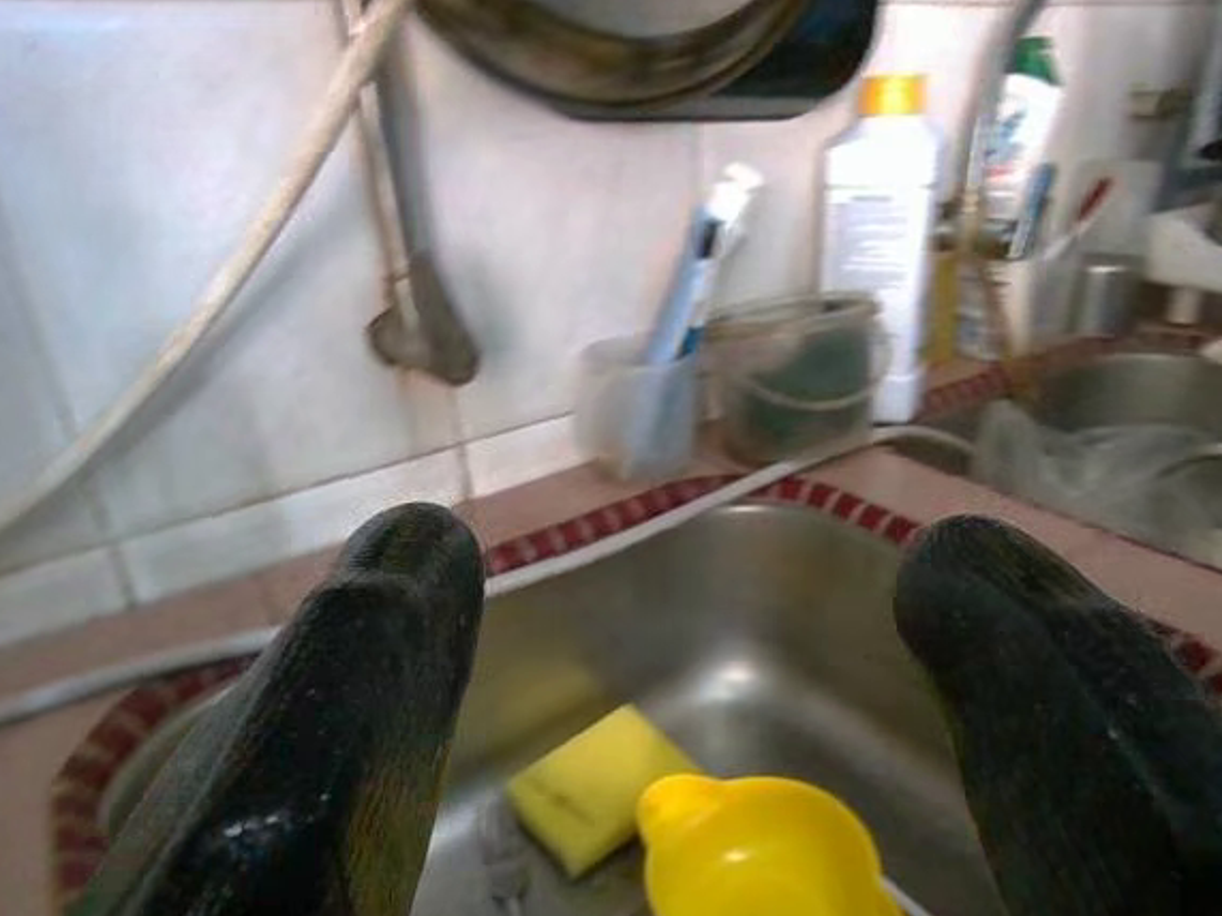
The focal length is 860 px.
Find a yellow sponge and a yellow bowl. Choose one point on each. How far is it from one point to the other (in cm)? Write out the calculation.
Yellow sponge: at (576, 795), depth ≈ 48.7 cm
Yellow bowl: at (773, 910), depth ≈ 41.2 cm
Gap across the image ≈ 10.4 cm
Depth gap = 48.7 − 41.2 = 7.5 cm
Distance = √(gap across the image² + depth gap²) = √(10.4² + 7.5²) = 12.8 cm
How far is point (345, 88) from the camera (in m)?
0.340
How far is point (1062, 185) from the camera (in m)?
0.806
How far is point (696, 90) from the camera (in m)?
0.487
